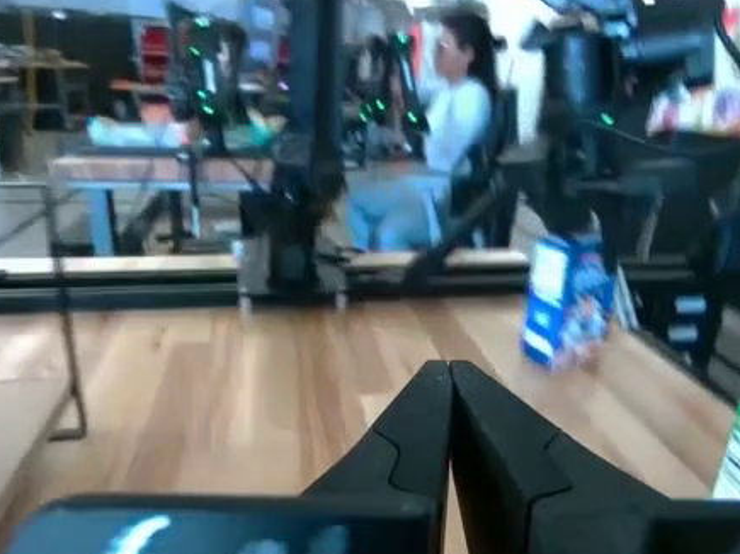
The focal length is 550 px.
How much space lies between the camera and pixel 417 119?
184.6 centimetres

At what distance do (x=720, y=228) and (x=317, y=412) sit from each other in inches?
24.83

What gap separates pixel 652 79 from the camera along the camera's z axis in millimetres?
438

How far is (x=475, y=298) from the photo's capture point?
681 mm

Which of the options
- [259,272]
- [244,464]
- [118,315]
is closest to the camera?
[244,464]

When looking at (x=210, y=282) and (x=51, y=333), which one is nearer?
(x=51, y=333)

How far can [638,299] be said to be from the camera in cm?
71.9

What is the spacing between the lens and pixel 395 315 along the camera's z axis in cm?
62.8

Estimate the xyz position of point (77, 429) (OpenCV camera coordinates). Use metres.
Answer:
(-0.214, 0.112, 0.413)

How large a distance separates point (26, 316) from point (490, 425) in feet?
2.10

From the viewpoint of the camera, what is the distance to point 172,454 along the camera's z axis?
0.39m

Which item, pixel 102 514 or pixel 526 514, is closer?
pixel 102 514

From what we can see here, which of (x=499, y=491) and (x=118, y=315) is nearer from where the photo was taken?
(x=499, y=491)

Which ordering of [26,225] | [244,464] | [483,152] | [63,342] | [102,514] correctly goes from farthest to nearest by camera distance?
[26,225], [483,152], [63,342], [244,464], [102,514]

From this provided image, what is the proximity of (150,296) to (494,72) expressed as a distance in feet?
5.37

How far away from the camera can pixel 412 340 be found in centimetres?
56.8

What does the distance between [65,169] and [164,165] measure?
260 millimetres

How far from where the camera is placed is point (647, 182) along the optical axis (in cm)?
41.6

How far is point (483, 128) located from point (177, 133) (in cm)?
100.5

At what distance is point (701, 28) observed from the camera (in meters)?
0.41

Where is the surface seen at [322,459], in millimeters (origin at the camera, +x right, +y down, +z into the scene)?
(-33, 129, 387)

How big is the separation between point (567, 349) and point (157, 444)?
367mm

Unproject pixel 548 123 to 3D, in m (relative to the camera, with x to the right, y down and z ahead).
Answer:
(0.156, -0.134, 0.473)
